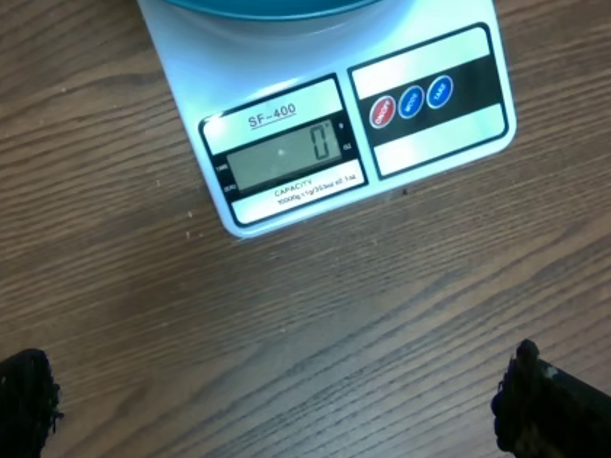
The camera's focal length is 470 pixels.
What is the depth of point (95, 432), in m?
0.263
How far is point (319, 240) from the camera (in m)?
0.251
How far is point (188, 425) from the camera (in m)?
0.265
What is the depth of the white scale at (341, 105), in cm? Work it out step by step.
Physical size ≈ 15.2 cm
Edge pixels: (182, 117), (499, 34)
Apparent size = sqrt((499 - 182)^2 + (117 - 34)^2) = 328 px
Distance from the camera = focal length * physical size / apparent size = 470 * 15.2 / 328 = 21.8 cm
